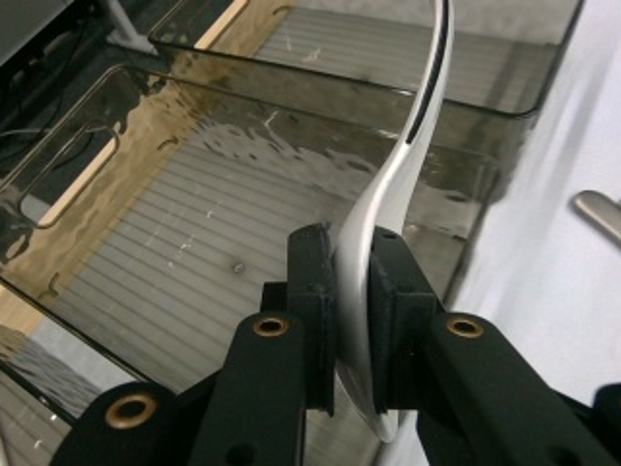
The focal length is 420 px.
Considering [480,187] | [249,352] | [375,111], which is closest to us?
[249,352]

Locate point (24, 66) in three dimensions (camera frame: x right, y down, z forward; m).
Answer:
(-1.165, -0.675, 1.685)

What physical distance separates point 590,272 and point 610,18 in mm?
209

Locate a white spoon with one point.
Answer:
(404, 150)

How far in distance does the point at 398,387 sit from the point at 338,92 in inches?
7.65

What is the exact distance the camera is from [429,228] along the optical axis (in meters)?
0.261

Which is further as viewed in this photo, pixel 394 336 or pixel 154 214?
pixel 154 214

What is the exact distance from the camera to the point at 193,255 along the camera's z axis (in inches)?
11.29

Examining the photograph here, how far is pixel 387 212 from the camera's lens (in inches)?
4.38

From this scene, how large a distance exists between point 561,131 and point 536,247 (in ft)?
0.290

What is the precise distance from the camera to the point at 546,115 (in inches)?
11.18

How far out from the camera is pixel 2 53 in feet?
4.318

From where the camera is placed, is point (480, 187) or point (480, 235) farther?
point (480, 235)

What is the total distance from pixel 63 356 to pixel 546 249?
30.4 centimetres

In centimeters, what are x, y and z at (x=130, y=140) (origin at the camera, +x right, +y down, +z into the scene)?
(-13.6, -7.0, 31.6)

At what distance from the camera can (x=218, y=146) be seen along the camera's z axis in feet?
1.061

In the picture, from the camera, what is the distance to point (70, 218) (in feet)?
0.971

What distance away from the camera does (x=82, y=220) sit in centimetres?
30.2
